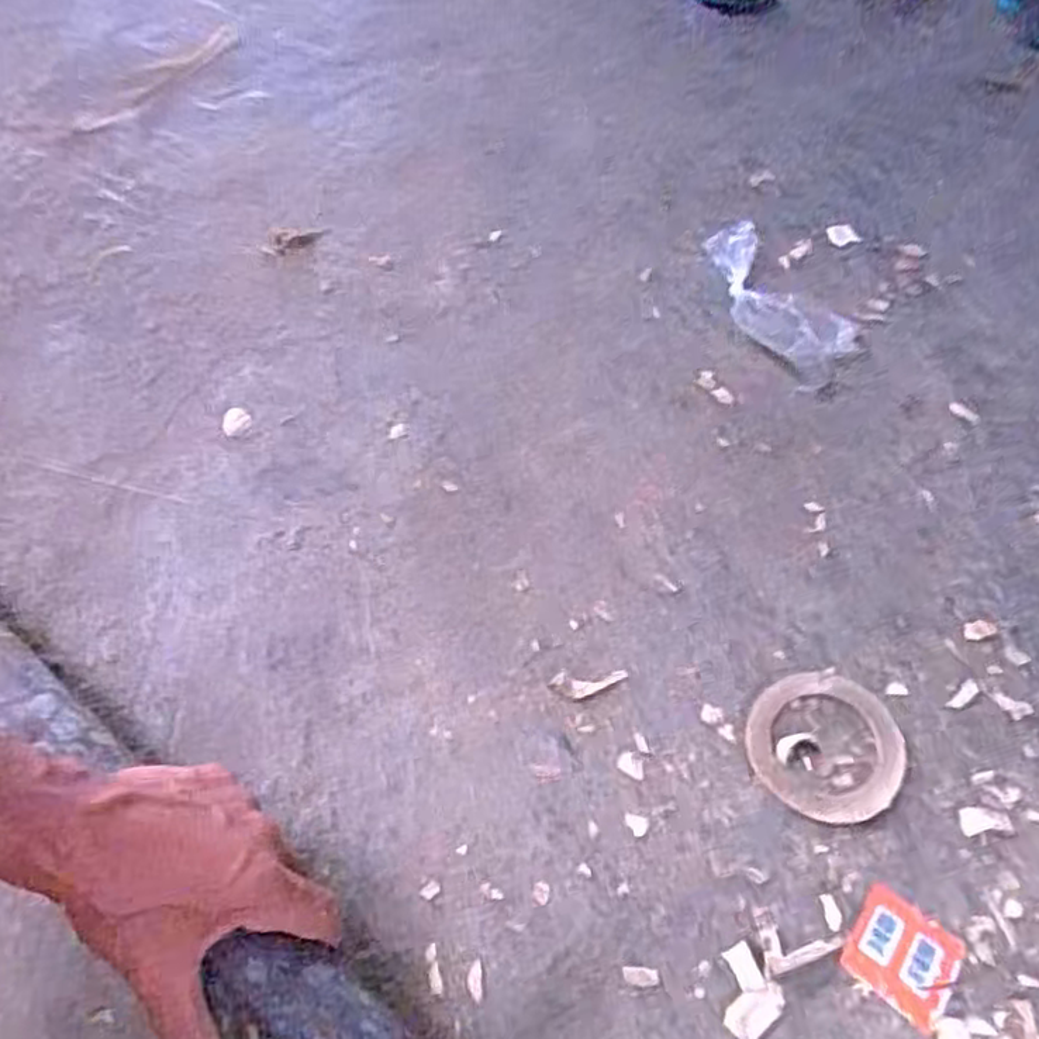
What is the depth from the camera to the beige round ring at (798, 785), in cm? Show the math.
Edge pixels: (744, 747), (907, 747)
Actual span across the view ≈ 10.1 cm
Apparent span = 907 - 744 = 163 px
Focal length ≈ 900 px
Distance = focal length * actual span / apparent span = 900 * 10.1 / 163 = 55.8 cm
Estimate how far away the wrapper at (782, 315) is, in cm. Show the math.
Edge pixels: (707, 239), (836, 366)
Actual span across the view ≈ 15.0 cm
Apparent span = sqrt((836 - 707)^2 + (366 - 239)^2) = 181 px
Distance = focal length * actual span / apparent span = 900 * 15.0 / 181 = 74.6 cm
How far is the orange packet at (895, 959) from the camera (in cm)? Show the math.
Edge pixels: (854, 923), (951, 994)
Actual span across the view ≈ 6.7 cm
Apparent span = sqrt((951 - 854)^2 + (994 - 923)^2) = 120 px
Distance = focal length * actual span / apparent span = 900 * 6.7 / 120 = 50.2 cm
